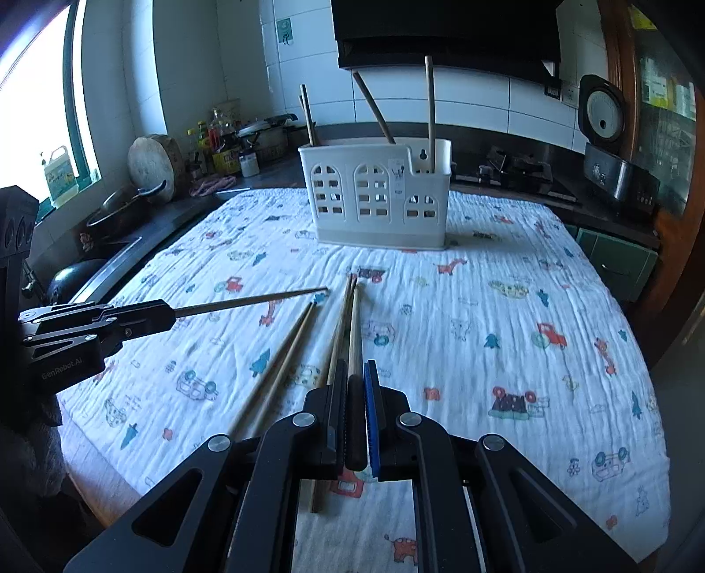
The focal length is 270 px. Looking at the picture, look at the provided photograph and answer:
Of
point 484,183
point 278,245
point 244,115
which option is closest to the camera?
point 278,245

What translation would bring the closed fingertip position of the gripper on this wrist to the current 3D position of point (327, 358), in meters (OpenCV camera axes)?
(-0.022, 0.014, 0.105)

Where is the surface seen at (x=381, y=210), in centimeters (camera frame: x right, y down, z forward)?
(3.9, -11.6, 33.5)

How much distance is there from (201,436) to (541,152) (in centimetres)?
134.1

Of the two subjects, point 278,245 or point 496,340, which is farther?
point 278,245

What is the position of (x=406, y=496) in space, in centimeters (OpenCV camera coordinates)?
(3.6, 12.8, 14.0)

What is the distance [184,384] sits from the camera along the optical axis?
0.22m

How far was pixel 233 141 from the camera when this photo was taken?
2.784ft

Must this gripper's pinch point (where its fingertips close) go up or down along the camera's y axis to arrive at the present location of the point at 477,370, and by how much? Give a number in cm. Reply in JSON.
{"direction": "down", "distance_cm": 2.3}

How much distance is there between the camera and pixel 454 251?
0.35 meters

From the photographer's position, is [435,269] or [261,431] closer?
[261,431]

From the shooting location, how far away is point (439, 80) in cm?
77.7

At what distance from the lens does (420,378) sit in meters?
0.21

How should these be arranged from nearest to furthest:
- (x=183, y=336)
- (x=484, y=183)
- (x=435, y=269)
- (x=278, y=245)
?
(x=183, y=336) < (x=435, y=269) < (x=278, y=245) < (x=484, y=183)

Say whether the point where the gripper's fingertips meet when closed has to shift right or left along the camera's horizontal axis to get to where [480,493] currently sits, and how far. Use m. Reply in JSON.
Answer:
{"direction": "right", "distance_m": 0.034}

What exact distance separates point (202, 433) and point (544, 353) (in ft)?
1.03

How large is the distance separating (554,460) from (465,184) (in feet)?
2.28

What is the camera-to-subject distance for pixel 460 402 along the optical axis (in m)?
0.19

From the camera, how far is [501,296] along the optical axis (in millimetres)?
271

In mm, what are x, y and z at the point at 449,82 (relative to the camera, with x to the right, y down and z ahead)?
(392, -871, 769)

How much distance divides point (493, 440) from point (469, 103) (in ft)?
3.94

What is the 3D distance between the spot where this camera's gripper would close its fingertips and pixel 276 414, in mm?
104

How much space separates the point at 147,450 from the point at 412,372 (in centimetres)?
24.9

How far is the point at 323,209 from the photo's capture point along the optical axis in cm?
36.3

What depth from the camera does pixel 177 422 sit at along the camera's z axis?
0.618 ft

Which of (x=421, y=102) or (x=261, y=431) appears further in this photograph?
(x=421, y=102)

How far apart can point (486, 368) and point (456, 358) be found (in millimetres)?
29
